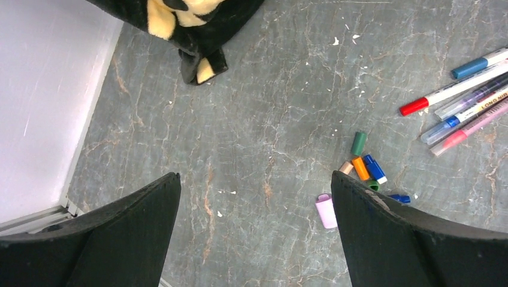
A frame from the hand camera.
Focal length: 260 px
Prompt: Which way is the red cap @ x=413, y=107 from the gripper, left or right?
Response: Right

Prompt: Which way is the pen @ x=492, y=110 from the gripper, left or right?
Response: Right

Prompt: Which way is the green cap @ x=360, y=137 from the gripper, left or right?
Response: Right

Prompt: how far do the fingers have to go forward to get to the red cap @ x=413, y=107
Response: 6.0 in

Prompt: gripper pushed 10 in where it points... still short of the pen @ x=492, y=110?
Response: No

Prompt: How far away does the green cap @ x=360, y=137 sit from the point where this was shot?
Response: 13.3 in

